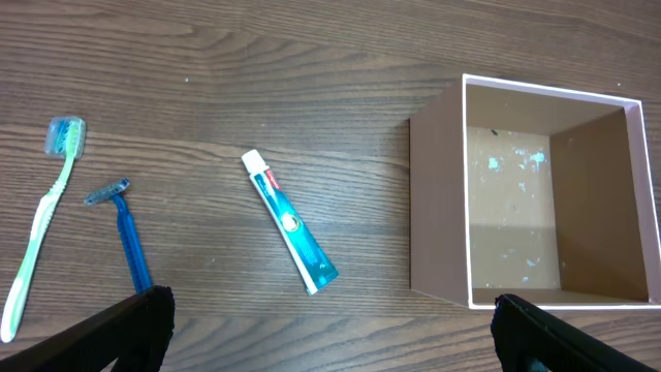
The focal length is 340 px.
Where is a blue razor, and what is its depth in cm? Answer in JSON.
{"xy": [111, 191], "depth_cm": 28.1}
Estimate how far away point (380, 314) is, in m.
0.330
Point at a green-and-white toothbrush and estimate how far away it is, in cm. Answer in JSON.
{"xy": [65, 138], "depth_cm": 28.5}
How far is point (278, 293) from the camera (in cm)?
31.3
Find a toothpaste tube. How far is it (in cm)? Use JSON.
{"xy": [317, 270], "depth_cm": 31.5}
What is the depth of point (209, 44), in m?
0.339
